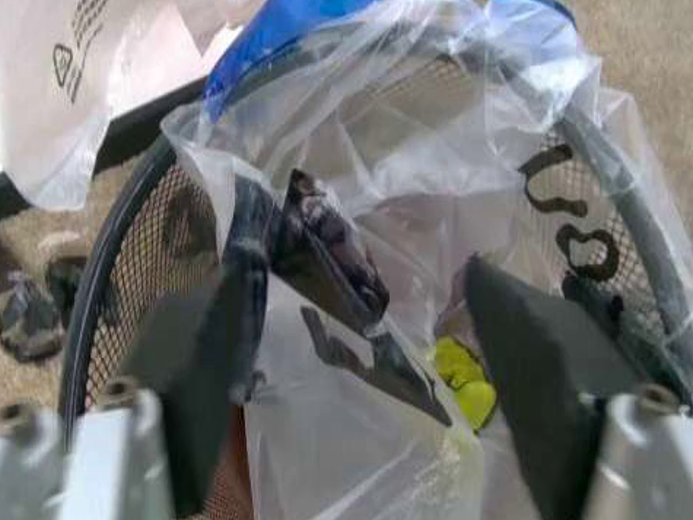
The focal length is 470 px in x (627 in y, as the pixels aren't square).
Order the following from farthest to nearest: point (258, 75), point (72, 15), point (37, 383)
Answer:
1. point (37, 383)
2. point (72, 15)
3. point (258, 75)

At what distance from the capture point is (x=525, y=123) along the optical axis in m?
0.19

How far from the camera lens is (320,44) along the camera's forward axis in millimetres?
176

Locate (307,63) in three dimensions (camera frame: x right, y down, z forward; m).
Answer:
(-0.015, -0.054, 0.175)

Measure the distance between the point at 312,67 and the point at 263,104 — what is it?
0.85 inches

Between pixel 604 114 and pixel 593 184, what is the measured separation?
21 mm

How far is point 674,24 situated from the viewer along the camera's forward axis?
690mm

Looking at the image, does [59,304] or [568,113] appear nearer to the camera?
[568,113]

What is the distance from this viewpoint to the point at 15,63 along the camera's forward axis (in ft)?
0.73

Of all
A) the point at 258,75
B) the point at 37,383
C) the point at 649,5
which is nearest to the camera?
the point at 258,75

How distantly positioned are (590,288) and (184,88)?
0.42 m

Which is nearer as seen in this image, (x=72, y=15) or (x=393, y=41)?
(x=393, y=41)

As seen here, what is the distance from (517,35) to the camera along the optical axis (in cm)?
19.3

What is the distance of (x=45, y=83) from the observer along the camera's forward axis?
0.803 feet

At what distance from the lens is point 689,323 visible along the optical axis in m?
0.18

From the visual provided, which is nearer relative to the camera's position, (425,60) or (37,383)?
(425,60)

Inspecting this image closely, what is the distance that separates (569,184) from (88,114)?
0.892 ft

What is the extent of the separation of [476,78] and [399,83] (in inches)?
1.18

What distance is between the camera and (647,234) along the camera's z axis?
187mm

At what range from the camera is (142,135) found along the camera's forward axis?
498 mm

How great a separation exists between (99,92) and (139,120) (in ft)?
0.65

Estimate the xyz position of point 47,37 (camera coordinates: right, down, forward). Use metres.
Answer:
(-0.154, -0.086, 0.236)

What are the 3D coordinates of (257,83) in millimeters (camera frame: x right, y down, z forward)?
(-32, -47, 168)
